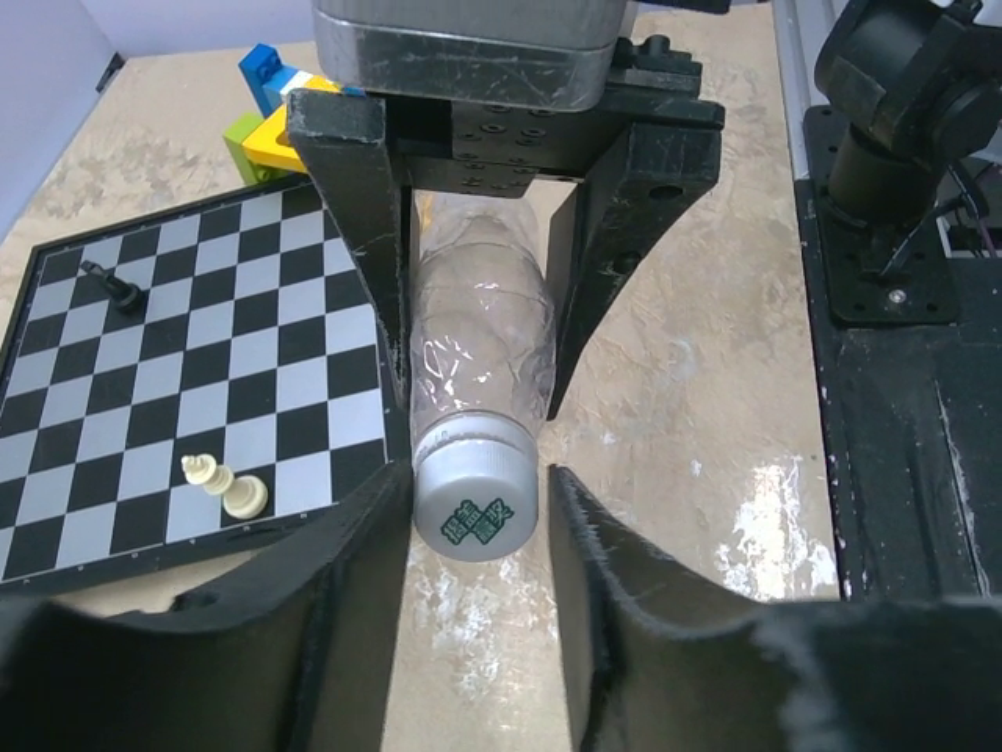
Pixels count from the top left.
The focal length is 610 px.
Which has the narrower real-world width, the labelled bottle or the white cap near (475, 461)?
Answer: The white cap.
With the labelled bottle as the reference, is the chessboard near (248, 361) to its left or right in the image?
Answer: Left.
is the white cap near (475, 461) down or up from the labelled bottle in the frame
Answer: Down.
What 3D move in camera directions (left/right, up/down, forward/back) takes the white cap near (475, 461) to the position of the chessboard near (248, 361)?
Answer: 17.4 centimetres to the left; 3.2 centimetres up; 28.3 centimetres forward.
